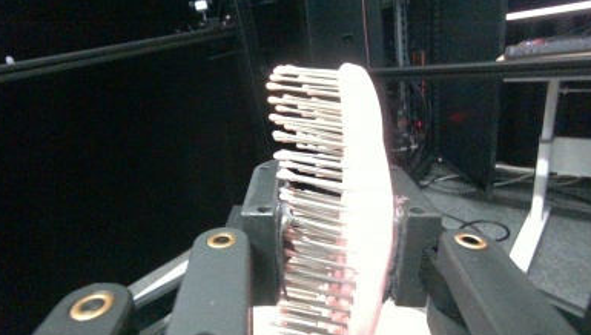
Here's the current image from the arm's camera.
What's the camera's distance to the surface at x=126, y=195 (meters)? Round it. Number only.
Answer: 1.11
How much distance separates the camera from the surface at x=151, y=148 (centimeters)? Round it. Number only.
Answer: 115
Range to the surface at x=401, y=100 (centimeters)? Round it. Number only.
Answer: 174
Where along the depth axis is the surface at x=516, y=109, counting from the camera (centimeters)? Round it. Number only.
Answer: 166
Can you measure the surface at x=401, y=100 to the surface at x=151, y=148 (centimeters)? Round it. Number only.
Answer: 124
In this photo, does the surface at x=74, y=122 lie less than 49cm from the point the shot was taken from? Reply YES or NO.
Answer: NO
